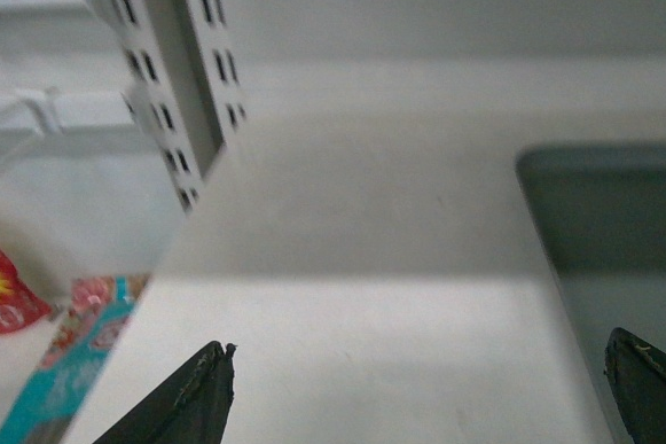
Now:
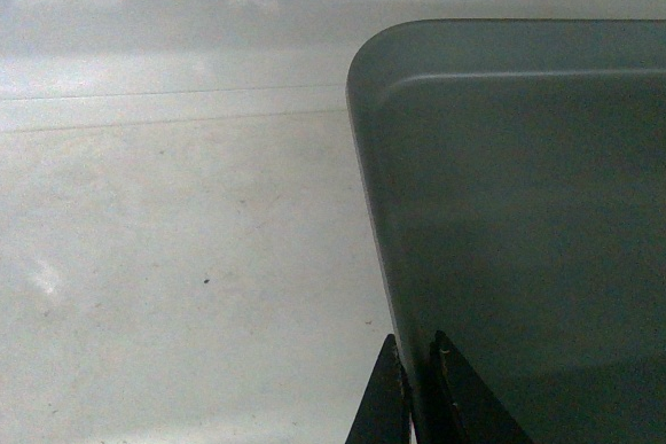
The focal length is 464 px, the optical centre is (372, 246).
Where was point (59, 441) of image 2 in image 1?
[353, 277]
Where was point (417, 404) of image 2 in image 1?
on the gripper
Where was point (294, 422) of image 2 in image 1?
[516, 288]
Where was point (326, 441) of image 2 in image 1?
[542, 301]
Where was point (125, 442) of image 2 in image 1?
[396, 283]
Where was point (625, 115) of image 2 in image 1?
out of view
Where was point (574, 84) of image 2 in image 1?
out of view
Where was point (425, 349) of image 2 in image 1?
on the gripper
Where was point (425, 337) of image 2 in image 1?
on the gripper
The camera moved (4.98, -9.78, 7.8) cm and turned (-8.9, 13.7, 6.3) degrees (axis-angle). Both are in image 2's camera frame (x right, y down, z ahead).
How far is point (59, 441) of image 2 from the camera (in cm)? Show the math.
In image 1: (353, 277)
Lens distortion: small
With the camera's turn undone = (353, 277) rotated by (8.9, -13.7, -6.3) degrees = (238, 213)
Disparity in y = 213 − 441 = -228 px
Pixels from centre = 213 − 246 = -33 px
Depth = (focal length × move down − pixels from centre × move ahead) ÷ disparity = (464 × (-9.78) − (-33) × 7.8) ÷ (-228) = (-4537.92 − (-257.4)) ÷ (-228) = -4280.52 ÷ (-228) = 18.8 cm
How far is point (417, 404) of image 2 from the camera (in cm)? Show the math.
In image 1: it moves with the camera, so can't triangulate
Estimated depth ≈ 8.8 cm
